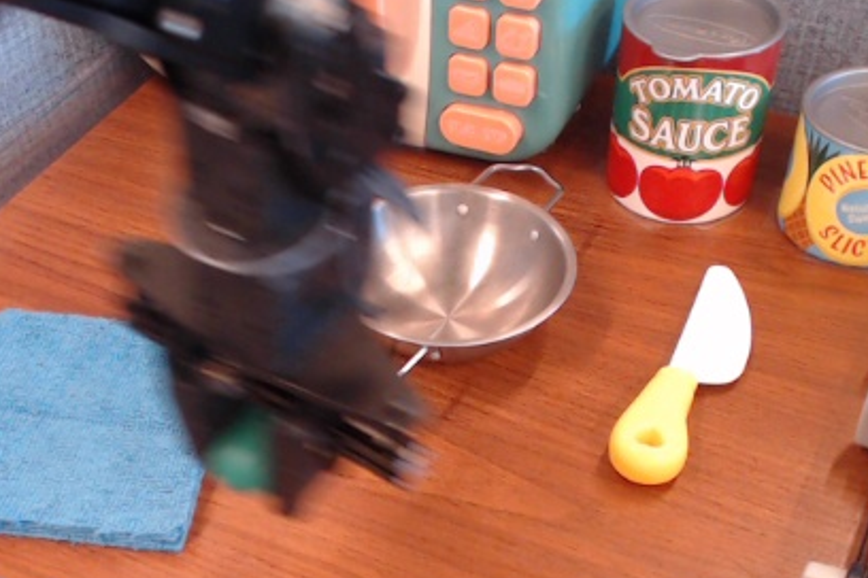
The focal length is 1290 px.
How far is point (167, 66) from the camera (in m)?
0.28
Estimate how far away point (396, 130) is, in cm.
28.9
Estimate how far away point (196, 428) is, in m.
0.37
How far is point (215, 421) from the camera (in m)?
0.37
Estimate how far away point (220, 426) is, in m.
0.38
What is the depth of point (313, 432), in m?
0.34
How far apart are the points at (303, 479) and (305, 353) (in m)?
0.04
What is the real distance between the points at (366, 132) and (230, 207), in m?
0.04
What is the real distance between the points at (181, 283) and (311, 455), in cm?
5.8
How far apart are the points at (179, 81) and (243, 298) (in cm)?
5.7
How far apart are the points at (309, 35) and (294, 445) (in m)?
0.13
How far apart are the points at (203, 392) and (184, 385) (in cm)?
0.6
